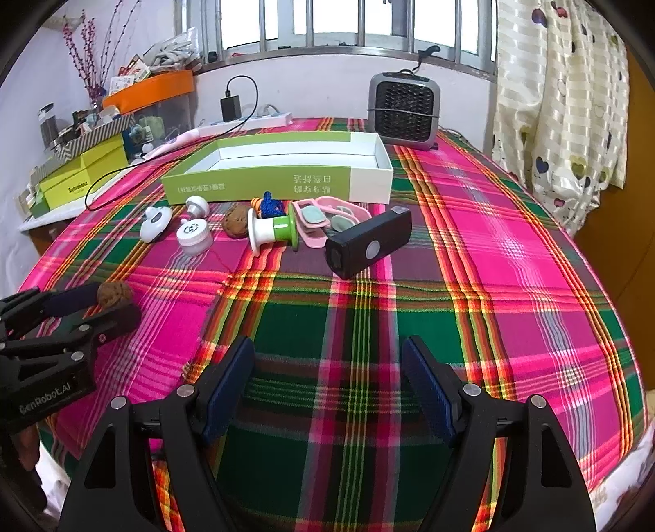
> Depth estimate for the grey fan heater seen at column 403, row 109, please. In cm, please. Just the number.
32.2
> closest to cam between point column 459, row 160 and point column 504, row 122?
point column 459, row 160
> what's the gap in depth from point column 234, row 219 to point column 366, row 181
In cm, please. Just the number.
3.4
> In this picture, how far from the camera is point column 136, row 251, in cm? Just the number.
18.6
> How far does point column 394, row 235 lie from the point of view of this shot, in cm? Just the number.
16.7
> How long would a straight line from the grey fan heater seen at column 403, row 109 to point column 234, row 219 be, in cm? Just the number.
32.6
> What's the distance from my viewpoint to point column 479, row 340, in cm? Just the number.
12.2
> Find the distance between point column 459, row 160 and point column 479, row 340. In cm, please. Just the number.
35.4
